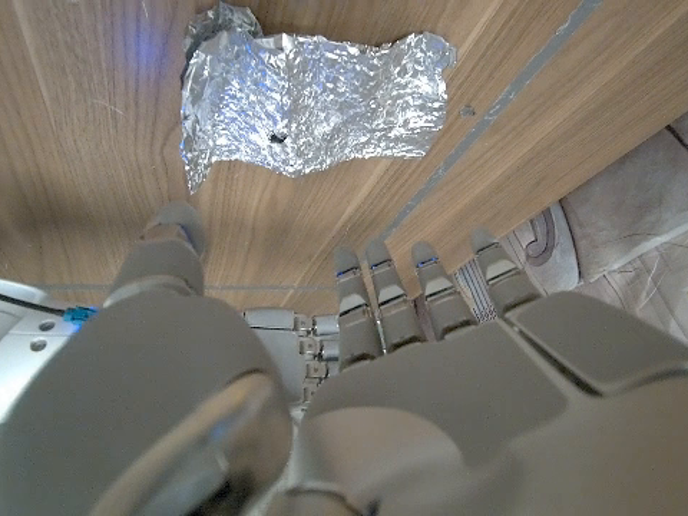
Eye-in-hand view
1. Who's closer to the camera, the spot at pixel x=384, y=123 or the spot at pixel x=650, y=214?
the spot at pixel x=384, y=123
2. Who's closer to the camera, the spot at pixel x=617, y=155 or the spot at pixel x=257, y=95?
the spot at pixel x=257, y=95
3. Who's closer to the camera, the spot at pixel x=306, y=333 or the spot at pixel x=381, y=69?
the spot at pixel x=381, y=69
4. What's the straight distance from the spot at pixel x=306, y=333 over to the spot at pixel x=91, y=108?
9.4 inches
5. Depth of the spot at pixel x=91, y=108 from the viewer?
10.4 inches
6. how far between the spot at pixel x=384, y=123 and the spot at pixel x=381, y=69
2.3 inches
